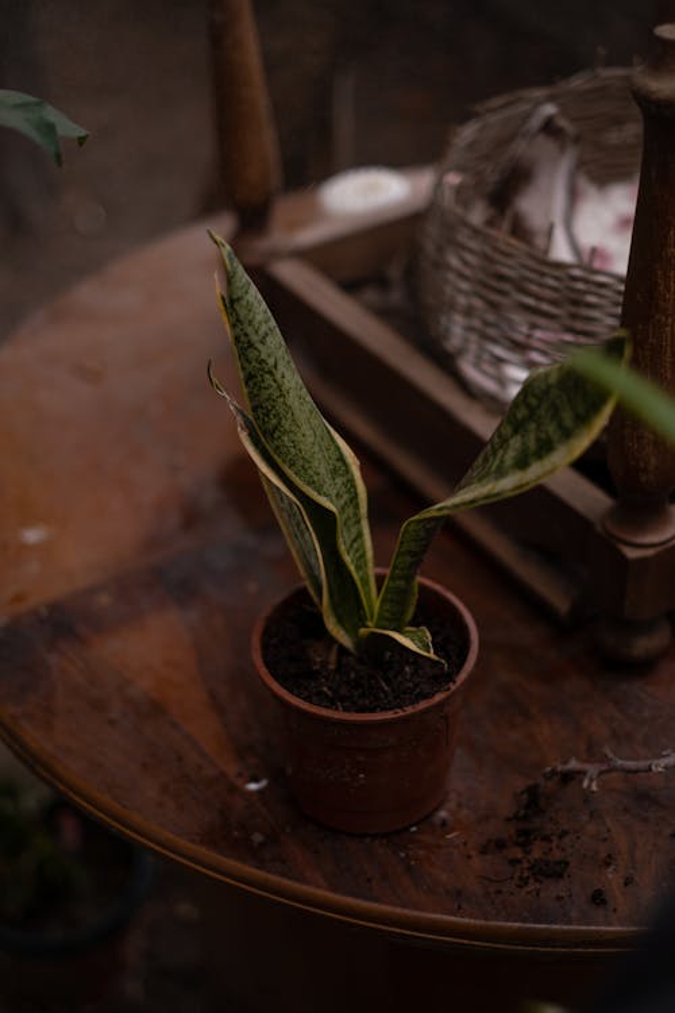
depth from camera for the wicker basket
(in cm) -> About 114 cm.
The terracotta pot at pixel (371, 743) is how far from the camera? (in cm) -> Around 93 cm.
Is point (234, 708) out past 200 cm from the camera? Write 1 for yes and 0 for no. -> 0
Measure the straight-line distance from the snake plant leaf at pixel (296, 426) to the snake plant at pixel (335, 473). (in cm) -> That's roughly 5 cm.
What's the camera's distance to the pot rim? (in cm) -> Roughly 92 cm.
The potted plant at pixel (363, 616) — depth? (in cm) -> Maybe 97 cm.
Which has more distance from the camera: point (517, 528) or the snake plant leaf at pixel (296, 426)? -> Farther: point (517, 528)
